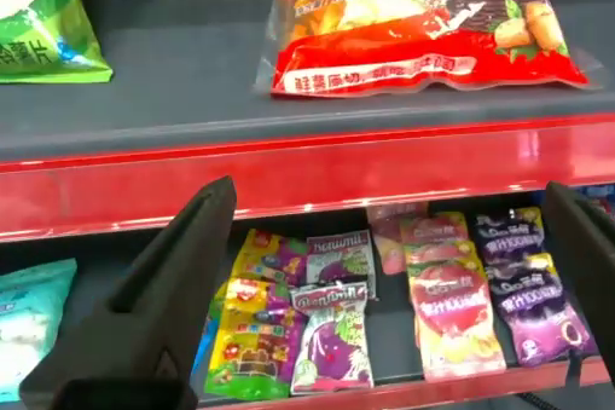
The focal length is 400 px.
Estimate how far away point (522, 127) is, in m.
0.210
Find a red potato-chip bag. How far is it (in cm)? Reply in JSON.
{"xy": [423, 41], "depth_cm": 21.1}
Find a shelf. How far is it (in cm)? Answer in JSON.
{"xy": [337, 168], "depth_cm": 20.6}
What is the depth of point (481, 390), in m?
0.535
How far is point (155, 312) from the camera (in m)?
0.077
